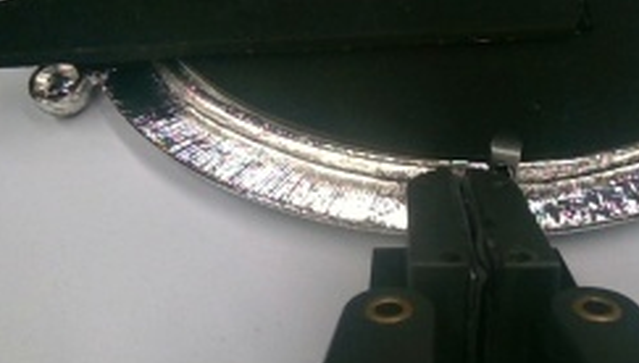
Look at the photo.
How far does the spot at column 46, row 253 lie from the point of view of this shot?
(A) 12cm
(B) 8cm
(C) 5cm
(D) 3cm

A

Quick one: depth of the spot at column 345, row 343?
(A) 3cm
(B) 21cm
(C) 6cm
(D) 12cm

C

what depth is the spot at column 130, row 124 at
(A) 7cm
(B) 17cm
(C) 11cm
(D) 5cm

C

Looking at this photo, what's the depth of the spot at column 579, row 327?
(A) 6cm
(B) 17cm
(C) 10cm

A

